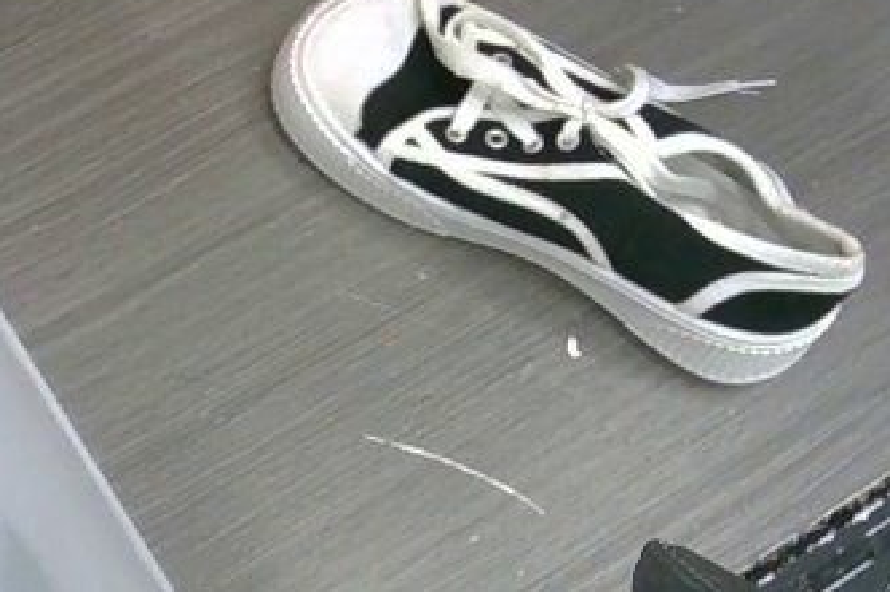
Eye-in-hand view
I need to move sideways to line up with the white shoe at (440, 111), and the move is 4.1 centimetres to the right.
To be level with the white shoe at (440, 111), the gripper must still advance 27.7 centimetres.
